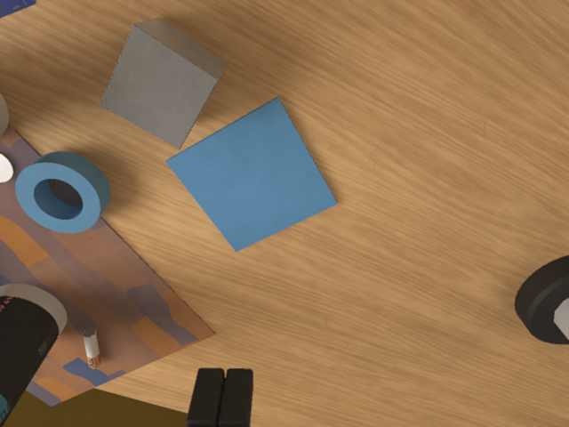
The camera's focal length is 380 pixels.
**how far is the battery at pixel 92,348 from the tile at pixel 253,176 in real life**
9.0 in

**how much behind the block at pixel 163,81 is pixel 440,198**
3.6 in

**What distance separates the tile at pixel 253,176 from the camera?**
10.6 in

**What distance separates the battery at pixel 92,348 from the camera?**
13.7 in

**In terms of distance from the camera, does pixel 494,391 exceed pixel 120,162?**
Yes

